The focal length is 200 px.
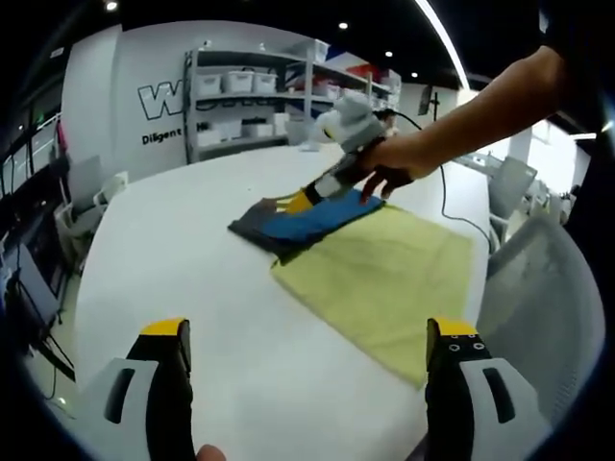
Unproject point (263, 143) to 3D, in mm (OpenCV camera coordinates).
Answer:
(-692, -1253, 2729)

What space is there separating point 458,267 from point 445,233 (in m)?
0.118

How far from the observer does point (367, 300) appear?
23.8 cm

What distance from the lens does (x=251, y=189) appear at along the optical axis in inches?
21.77

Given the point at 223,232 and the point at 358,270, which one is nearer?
the point at 358,270

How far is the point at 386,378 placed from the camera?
14.9 centimetres

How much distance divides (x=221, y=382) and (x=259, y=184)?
532 millimetres

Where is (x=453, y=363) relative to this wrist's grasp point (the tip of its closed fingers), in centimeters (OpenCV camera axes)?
(5.9, 0.3, -7.1)

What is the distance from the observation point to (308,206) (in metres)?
0.296

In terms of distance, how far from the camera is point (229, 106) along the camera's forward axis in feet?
7.296

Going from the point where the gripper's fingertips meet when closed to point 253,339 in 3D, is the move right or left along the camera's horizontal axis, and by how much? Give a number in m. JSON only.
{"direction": "left", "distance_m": 0.058}

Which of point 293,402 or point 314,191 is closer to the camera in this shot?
point 293,402

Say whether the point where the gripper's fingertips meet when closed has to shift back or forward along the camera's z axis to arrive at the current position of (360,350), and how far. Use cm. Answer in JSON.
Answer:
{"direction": "forward", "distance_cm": 5.5}

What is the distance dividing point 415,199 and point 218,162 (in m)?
0.857

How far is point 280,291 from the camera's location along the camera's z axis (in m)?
0.248

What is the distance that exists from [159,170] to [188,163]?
0.416 m

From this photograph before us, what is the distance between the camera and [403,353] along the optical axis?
17.1 centimetres

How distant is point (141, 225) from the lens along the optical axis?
36.7 centimetres

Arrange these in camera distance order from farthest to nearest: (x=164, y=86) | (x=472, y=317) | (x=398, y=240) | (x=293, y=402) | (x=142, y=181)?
(x=164, y=86) → (x=142, y=181) → (x=398, y=240) → (x=472, y=317) → (x=293, y=402)

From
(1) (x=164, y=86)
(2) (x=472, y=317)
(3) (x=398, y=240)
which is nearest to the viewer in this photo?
(2) (x=472, y=317)

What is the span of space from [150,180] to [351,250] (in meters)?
0.909

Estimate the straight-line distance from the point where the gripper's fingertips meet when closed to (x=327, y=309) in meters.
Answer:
0.111

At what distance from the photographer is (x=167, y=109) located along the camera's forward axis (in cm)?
166.7

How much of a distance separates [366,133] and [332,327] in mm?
237

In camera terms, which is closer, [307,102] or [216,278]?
[216,278]

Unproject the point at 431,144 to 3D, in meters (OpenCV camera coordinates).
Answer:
(0.153, -0.108, 0.210)

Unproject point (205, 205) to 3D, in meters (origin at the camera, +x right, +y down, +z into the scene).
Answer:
(-0.265, -0.062, 0.460)
